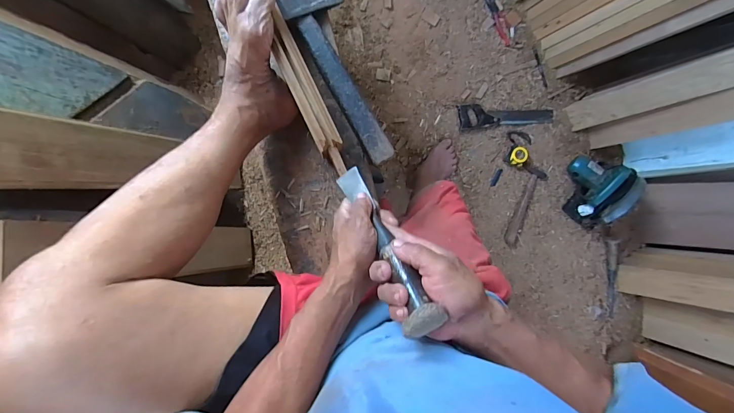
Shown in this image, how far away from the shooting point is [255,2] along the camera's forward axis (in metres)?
0.44

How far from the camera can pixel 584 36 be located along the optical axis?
3.480 ft

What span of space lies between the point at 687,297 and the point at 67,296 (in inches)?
64.40

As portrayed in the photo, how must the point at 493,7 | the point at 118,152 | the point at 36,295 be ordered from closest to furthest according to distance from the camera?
the point at 36,295 < the point at 118,152 < the point at 493,7

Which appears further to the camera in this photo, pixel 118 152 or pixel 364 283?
pixel 118 152

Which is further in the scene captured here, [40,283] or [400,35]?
[400,35]

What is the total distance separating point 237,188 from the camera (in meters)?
1.05

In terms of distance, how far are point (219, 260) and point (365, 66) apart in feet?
2.58

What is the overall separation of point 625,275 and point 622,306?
0.432 feet

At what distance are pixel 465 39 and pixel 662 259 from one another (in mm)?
1036

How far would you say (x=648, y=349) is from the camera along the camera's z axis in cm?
134.7

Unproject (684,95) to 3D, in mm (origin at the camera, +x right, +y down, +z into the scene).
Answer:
(858, -301, 931)

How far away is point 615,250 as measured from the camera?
1288mm

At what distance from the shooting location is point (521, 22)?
1.19 meters

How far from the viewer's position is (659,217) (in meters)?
1.30

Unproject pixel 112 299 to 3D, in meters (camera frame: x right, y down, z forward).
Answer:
(-0.247, 0.091, 0.335)

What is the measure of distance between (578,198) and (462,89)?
0.58 metres

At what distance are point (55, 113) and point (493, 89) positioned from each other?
1177mm

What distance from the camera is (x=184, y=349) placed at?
36.4 cm

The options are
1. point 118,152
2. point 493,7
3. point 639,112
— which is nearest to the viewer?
point 118,152

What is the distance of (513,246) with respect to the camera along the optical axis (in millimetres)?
1260

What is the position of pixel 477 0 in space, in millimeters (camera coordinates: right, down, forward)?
(376, -703, 1176)

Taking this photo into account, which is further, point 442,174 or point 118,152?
point 442,174
